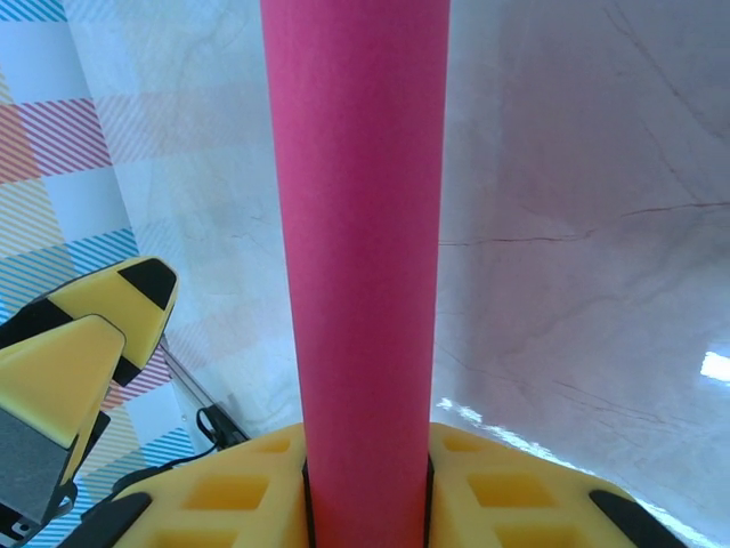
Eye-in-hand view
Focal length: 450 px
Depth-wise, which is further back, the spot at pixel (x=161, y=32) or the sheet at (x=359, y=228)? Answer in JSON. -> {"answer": "spot at pixel (x=161, y=32)"}
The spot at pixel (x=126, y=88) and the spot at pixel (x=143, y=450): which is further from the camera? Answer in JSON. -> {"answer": "spot at pixel (x=143, y=450)"}
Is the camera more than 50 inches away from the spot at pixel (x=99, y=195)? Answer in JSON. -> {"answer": false}
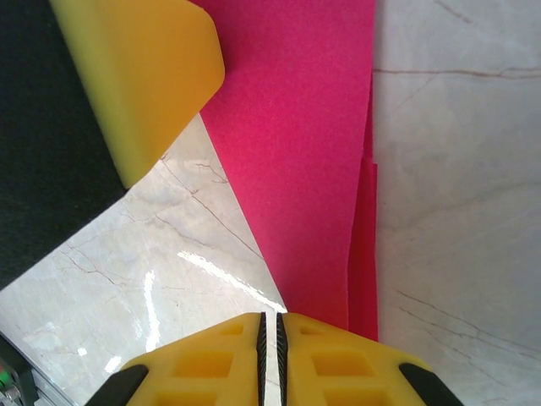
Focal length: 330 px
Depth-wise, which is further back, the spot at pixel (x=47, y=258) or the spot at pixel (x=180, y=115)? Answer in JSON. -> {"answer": "spot at pixel (x=47, y=258)"}
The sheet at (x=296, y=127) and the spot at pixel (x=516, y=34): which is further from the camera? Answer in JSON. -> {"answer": "sheet at (x=296, y=127)"}
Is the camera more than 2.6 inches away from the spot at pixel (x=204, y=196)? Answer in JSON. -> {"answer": true}
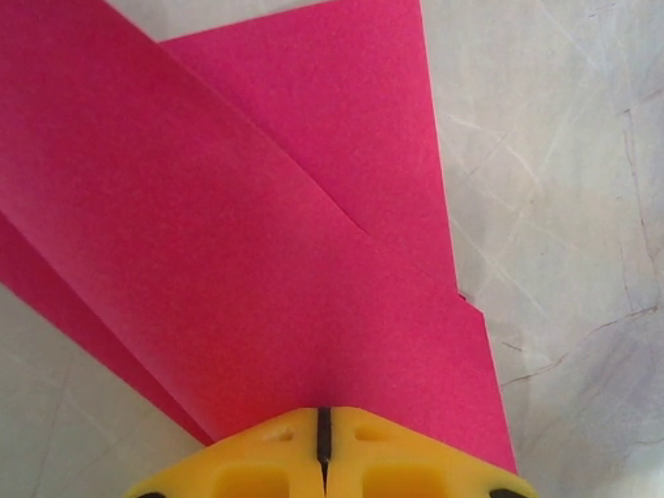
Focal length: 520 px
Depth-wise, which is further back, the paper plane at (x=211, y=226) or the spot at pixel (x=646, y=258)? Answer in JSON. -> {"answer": "spot at pixel (x=646, y=258)"}
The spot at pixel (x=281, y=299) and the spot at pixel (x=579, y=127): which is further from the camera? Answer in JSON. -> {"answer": "spot at pixel (x=579, y=127)"}
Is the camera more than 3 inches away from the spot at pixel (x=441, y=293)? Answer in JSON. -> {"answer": true}
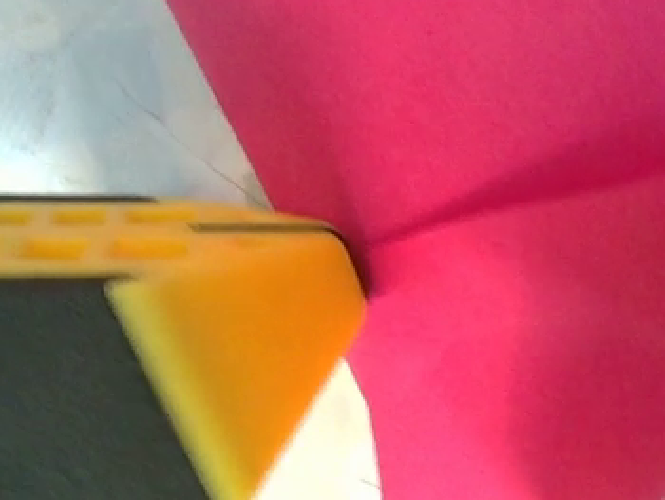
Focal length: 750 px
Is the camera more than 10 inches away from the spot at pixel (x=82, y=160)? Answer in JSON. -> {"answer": false}
